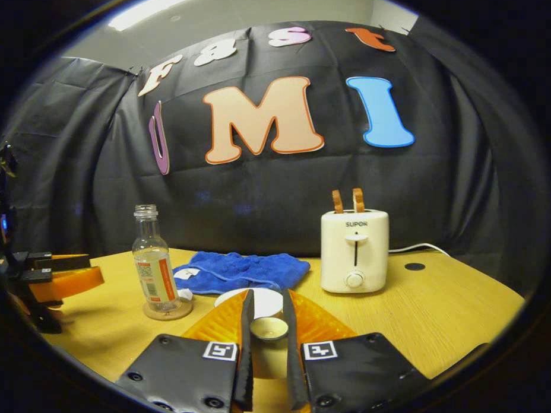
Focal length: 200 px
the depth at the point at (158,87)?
~66.4 centimeters
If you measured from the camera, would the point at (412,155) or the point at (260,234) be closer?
the point at (412,155)
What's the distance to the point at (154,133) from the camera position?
~65.4 centimeters
